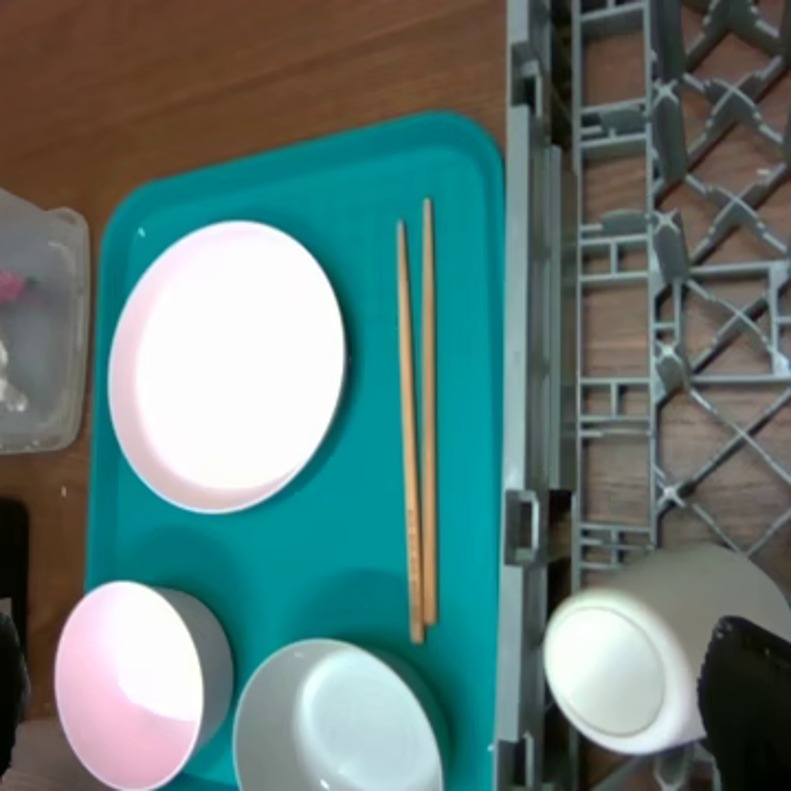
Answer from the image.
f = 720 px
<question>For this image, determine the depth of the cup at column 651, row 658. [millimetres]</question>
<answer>237 mm.</answer>
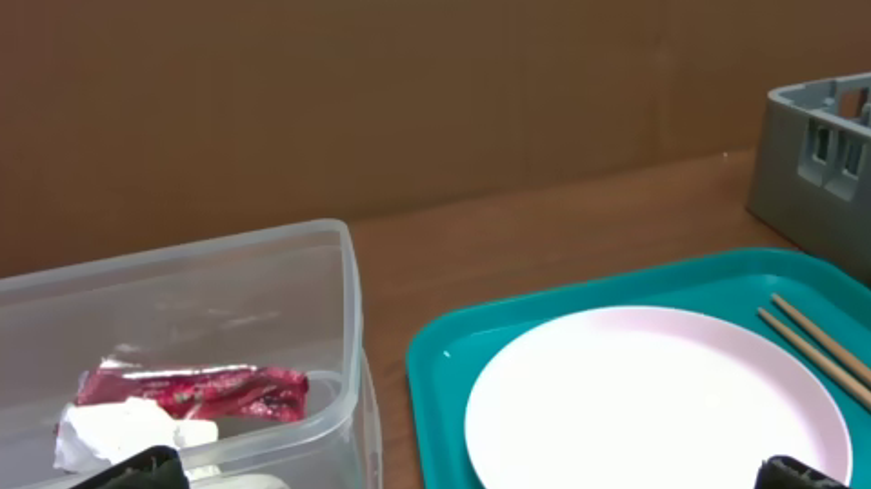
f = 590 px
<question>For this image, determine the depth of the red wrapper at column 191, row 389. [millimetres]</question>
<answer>322 mm.</answer>
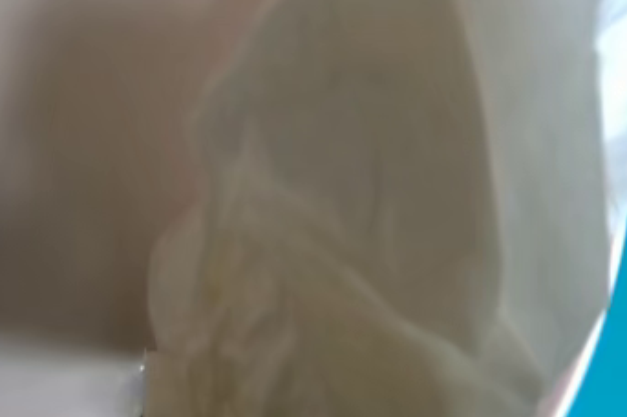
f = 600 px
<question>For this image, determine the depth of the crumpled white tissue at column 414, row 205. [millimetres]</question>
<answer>100 mm.</answer>
